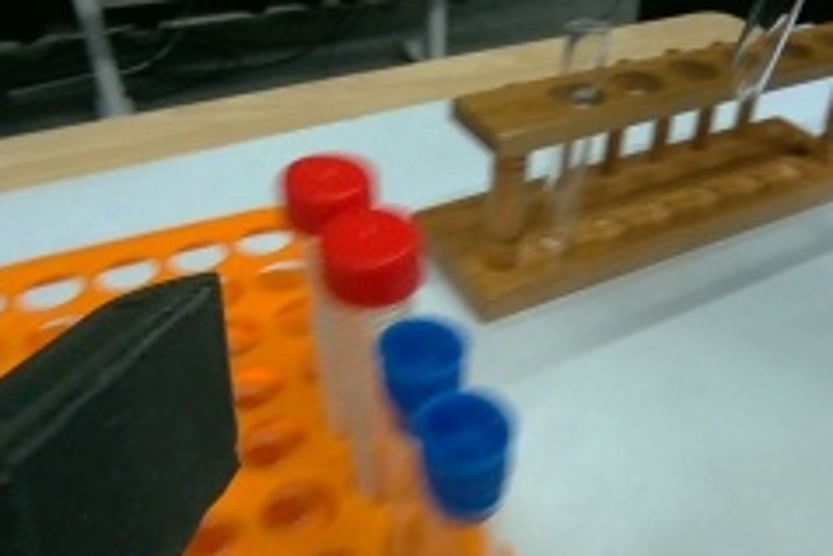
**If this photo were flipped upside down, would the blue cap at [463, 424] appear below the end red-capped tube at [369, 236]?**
no

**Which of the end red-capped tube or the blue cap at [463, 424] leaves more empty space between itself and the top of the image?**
the blue cap

